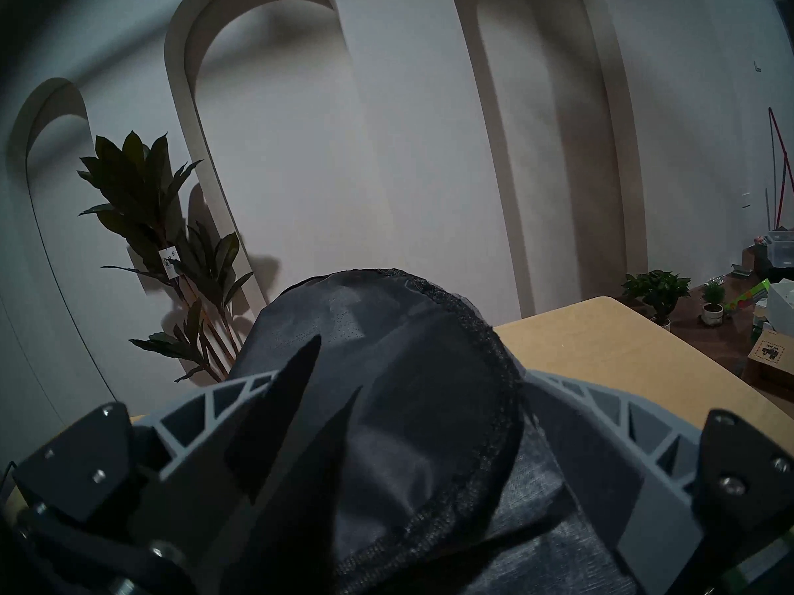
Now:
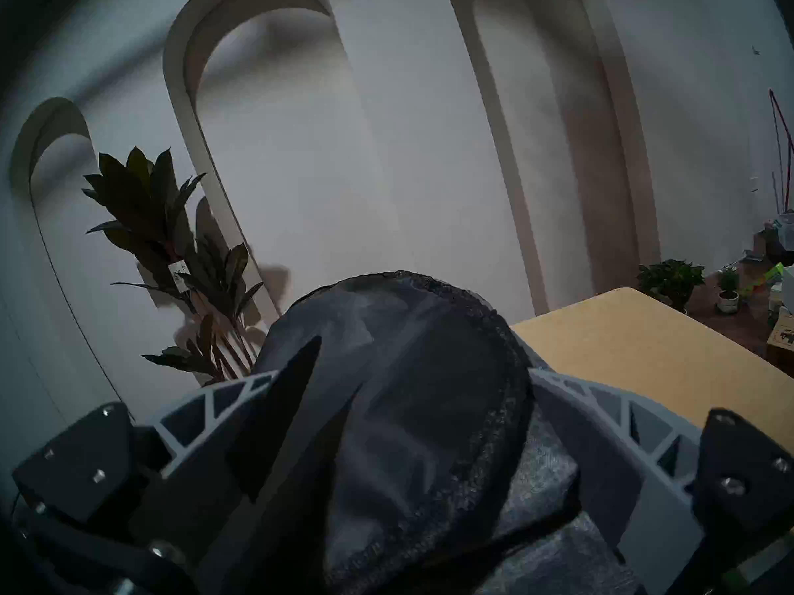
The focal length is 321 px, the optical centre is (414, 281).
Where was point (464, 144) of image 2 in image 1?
[460, 145]
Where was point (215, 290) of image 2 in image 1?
[204, 277]
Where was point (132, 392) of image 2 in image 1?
[119, 378]
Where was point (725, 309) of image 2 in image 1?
[708, 322]
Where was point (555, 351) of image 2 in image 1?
[533, 355]
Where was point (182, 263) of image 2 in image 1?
[173, 250]
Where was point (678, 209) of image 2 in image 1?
[668, 221]
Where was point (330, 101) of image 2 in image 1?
[329, 94]
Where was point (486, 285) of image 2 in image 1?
[475, 286]
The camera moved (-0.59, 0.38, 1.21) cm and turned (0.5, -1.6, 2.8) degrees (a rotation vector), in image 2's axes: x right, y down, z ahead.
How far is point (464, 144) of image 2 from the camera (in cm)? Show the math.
In image 1: (460, 145)
Lens distortion: small
Without the rotation = (460, 145) rotated by (-0.5, 1.6, -2.8) degrees = (462, 145)
Parallax in x = 462 - 464 = -2 px, too small to triangulate
Depth by eye ≈ 138.1 cm
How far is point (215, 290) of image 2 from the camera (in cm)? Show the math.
In image 1: (204, 277)
Lens distortion: too large to triangulate
Depth by eye ≈ 133.0 cm
